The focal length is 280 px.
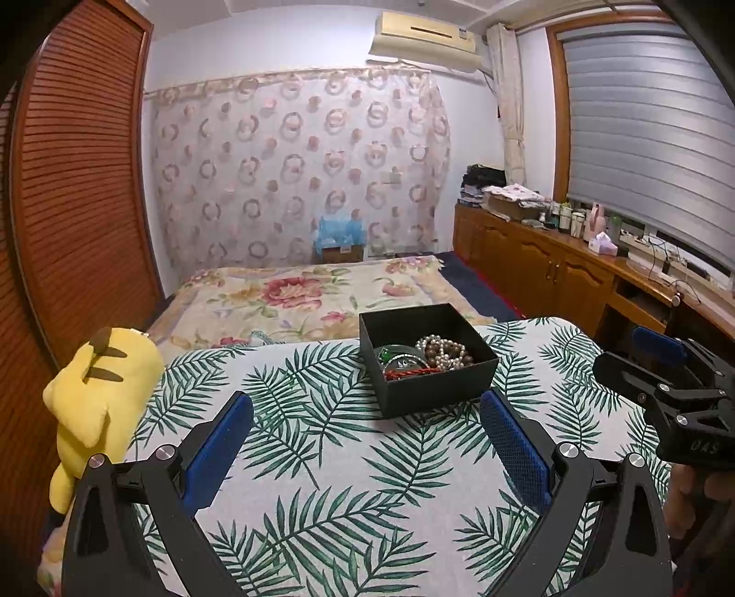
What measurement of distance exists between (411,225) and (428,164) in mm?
522

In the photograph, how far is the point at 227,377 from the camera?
328 millimetres

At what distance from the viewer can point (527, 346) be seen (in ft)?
1.240

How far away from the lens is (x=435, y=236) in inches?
87.51

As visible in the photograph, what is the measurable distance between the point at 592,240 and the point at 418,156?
1.398 metres

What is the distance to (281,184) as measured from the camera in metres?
1.830

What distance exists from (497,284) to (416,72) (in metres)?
1.759

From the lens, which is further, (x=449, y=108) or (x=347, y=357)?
(x=449, y=108)

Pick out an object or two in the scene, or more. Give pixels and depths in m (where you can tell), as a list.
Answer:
- yellow plush toy (98, 404)
- red cord bracelet (409, 373)
- floral cover (294, 294): 1.175 m
- greenish bangle (397, 349)
- shuttered window (643, 137)
- small square black cardboard box (427, 360): 0.332 m

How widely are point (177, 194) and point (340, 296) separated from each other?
160.3cm

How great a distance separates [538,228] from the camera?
4.734ft

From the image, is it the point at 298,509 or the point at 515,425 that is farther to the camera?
the point at 298,509

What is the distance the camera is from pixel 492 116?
72.09 inches

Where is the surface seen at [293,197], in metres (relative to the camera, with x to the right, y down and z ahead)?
(-0.536, -0.841, 1.898)

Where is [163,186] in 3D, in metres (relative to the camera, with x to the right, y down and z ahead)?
(-1.529, -0.950, 1.553)

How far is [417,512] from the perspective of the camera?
0.188 m

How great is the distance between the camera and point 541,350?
36.8cm

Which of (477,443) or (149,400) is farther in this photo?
(149,400)
